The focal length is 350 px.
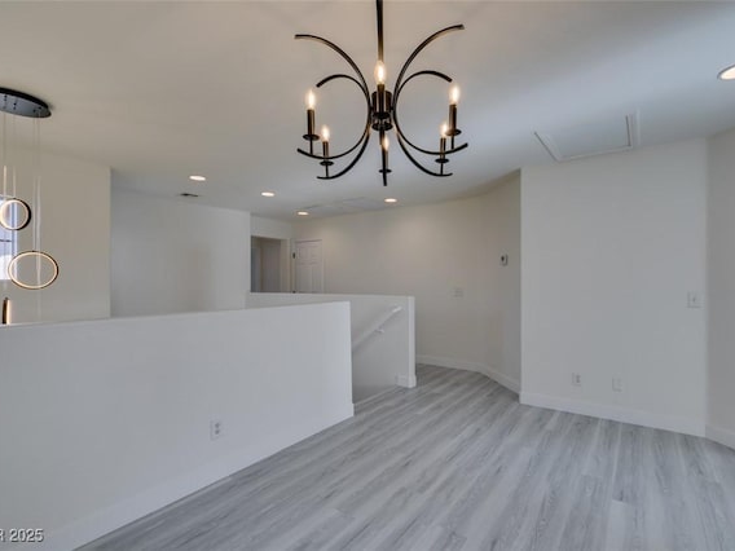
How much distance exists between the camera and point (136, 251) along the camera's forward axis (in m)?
5.03

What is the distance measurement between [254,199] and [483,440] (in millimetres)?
4428

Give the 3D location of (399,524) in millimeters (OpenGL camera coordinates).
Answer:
(177, -1350, -1910)

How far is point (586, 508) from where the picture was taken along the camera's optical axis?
2.00 metres

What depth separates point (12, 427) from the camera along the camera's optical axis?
162 centimetres

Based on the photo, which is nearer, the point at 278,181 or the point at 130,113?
the point at 130,113

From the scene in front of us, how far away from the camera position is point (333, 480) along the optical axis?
7.69 ft

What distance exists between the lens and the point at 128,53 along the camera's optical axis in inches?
75.7

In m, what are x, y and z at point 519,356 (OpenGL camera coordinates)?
(1.75, -0.93, -3.97)

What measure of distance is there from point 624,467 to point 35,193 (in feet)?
17.7

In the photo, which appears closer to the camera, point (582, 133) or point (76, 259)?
point (582, 133)

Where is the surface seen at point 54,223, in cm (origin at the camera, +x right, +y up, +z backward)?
(-295, 50, -352)

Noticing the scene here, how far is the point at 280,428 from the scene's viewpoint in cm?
280

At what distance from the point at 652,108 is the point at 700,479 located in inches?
101

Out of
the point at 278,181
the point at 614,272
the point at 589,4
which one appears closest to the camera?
the point at 589,4

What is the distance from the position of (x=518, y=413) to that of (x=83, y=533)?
3.37 meters

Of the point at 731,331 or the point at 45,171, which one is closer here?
the point at 731,331

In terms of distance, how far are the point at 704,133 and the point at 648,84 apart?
51.0 inches

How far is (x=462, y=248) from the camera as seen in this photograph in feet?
17.4

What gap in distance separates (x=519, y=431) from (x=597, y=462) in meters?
0.65

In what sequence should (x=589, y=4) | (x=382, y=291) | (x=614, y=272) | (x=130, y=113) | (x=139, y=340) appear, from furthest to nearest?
(x=382, y=291) > (x=614, y=272) > (x=130, y=113) > (x=139, y=340) > (x=589, y=4)

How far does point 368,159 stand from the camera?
11.5 ft

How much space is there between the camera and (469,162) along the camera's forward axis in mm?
3575
